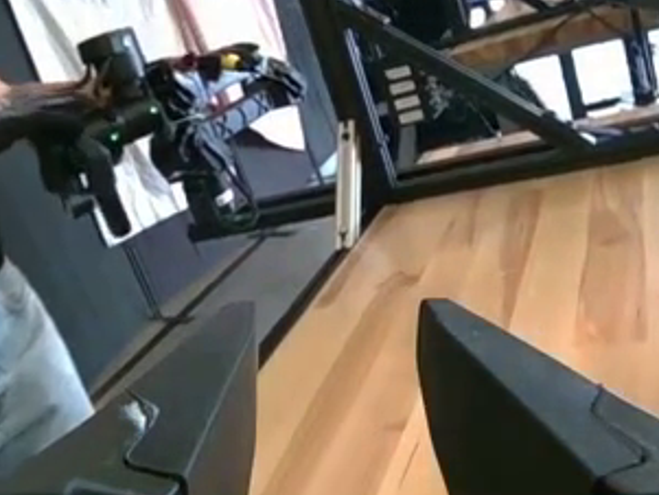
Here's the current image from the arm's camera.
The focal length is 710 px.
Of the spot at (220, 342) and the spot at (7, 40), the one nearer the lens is the spot at (220, 342).
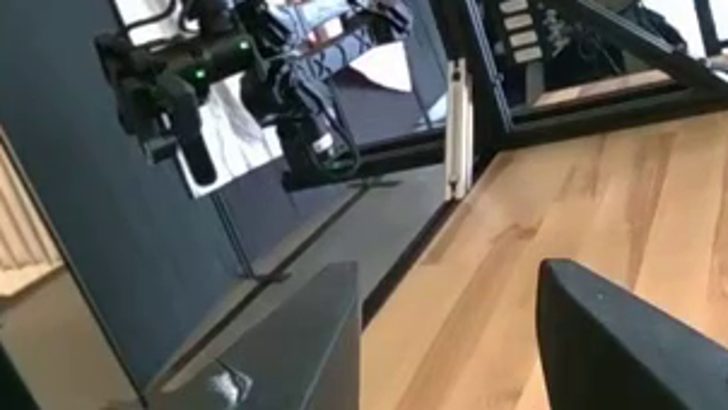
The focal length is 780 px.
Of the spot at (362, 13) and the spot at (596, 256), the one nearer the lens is the spot at (596, 256).
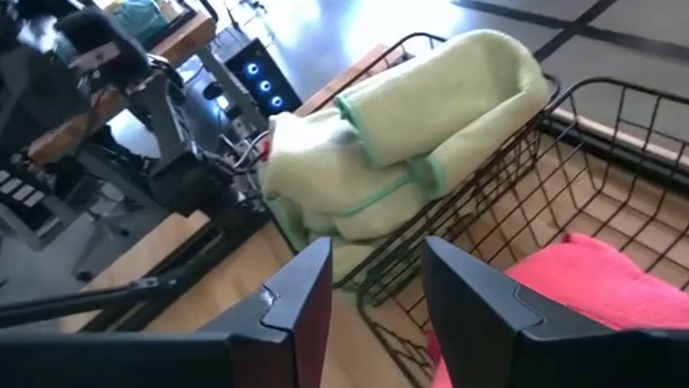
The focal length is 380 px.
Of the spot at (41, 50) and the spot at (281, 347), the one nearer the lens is the spot at (281, 347).
